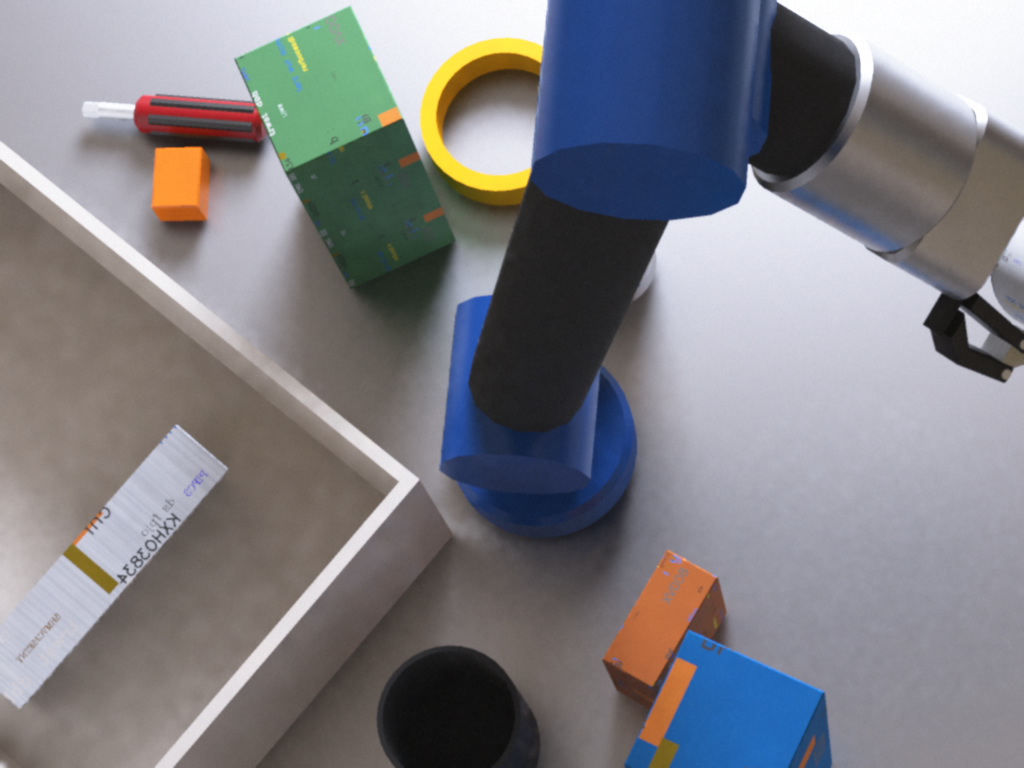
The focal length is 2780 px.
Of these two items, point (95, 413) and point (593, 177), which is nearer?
point (593, 177)

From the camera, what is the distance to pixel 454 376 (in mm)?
1444

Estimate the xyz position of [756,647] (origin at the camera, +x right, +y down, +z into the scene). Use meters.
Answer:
(0.133, 0.143, 1.511)

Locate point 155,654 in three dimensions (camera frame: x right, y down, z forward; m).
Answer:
(-0.199, 0.151, 1.549)

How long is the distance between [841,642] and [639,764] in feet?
0.823

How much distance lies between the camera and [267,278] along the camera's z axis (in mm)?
1610

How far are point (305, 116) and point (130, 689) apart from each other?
345mm

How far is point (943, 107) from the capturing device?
3.680 ft

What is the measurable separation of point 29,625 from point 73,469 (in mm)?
144

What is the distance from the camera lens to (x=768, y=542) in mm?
1527

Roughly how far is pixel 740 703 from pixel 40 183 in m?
0.498

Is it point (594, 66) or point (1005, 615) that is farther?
point (1005, 615)

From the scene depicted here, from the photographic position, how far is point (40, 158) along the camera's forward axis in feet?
5.414

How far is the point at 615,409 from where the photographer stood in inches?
59.98

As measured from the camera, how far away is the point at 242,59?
56.93 inches

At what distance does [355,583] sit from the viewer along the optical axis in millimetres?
1462

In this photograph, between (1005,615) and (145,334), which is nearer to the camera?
(1005,615)
